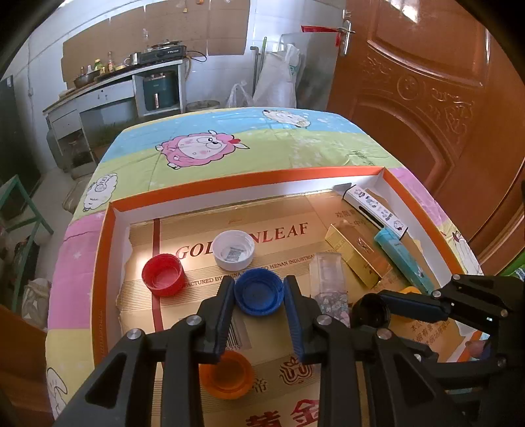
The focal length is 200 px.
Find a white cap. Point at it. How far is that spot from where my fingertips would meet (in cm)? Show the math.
Where the fingertips would meet: at (260, 282), depth: about 13.1 cm
White cap: at (234, 250), depth: about 14.0 cm
Ahead = object depth - fingertip depth = 14.0 - 13.1 = 0.9 cm
Right of the fingertips: about -1.8 cm
Down from the fingertips: about -2.0 cm
Straight-line distance = sqrt(ahead^2 + right^2 + down^2) = sqrt(0.9^2 + (-1.8)^2 + (-2.0)^2) = 2.8 cm
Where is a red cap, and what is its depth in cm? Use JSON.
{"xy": [163, 274], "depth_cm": 12.8}
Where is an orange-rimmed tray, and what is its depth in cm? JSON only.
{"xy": [249, 181], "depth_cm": 17.1}
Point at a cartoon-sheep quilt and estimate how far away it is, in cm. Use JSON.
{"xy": [203, 148], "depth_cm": 25.8}
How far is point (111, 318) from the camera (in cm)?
9.8
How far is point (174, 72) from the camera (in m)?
0.984
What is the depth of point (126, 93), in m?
0.892
